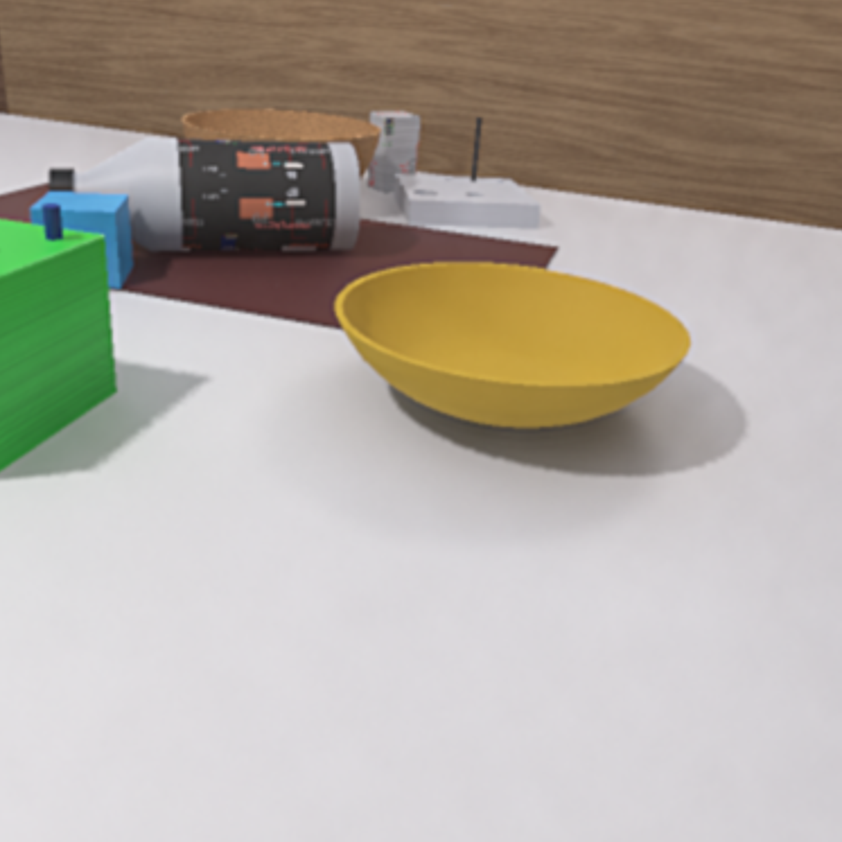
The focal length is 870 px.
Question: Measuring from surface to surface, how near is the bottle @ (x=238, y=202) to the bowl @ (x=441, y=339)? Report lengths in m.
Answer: 0.123

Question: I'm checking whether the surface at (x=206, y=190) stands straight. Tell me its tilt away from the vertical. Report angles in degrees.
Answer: 18

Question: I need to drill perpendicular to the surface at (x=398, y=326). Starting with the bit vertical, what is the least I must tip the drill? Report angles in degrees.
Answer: 42

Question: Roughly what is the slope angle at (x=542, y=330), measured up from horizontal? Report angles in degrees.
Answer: 37

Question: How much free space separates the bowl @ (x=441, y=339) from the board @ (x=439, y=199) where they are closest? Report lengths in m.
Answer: 0.231

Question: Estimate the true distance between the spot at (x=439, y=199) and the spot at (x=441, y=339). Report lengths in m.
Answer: 0.269

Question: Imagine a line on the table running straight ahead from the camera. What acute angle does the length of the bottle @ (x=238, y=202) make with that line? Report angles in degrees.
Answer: 72

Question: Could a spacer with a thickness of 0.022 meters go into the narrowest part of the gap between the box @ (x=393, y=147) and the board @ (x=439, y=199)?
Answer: No.

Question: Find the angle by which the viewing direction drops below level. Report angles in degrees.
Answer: 26

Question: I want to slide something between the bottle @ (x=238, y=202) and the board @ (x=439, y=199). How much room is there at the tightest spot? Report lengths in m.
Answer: 0.074

